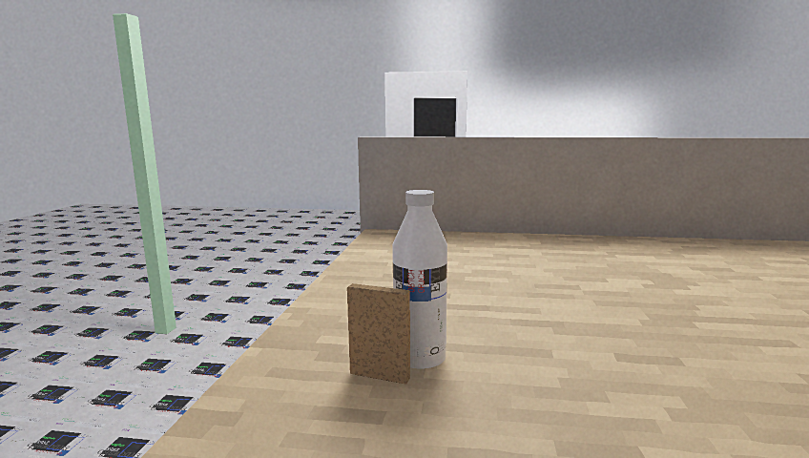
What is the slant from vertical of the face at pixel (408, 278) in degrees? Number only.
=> 0
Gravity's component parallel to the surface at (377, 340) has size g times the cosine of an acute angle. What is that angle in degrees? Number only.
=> 0
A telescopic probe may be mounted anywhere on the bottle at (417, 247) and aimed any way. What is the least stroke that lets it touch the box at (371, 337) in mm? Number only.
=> 22
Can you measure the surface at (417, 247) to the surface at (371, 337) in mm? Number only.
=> 105
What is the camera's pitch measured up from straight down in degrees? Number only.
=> 77
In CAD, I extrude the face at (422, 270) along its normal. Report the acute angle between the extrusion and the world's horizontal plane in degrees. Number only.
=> 1
